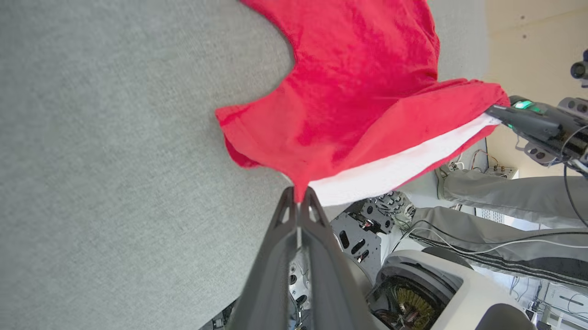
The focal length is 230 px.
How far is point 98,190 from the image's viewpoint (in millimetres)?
165

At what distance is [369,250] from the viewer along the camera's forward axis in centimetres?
81.8

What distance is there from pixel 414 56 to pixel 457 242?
3.470ft

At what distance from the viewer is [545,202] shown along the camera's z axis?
3.273ft

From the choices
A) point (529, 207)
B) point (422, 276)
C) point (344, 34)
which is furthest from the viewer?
point (529, 207)

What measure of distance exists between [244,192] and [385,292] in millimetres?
409

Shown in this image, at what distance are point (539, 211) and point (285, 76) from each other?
144.1cm

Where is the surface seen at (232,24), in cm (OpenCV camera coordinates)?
(-5.3, -12.2, 19.8)

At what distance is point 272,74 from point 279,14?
0.056 meters

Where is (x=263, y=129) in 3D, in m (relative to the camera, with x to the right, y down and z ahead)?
(-0.026, -0.028, 0.198)

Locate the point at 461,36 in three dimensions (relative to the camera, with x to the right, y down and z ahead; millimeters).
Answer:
(303, -224, 391)

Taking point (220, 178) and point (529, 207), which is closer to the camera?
point (220, 178)

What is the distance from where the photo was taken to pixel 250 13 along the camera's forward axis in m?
0.205

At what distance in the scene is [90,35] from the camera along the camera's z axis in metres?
0.155

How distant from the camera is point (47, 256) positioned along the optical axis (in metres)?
0.155

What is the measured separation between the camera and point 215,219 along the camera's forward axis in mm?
211

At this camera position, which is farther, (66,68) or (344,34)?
(344,34)

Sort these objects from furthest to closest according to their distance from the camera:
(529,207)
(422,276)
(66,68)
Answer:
(529,207) → (422,276) → (66,68)

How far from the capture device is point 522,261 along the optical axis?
2.727ft

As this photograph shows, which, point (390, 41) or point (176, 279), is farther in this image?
point (390, 41)

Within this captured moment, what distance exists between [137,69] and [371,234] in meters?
0.831

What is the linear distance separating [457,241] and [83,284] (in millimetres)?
1265

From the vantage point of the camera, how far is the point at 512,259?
0.856 m
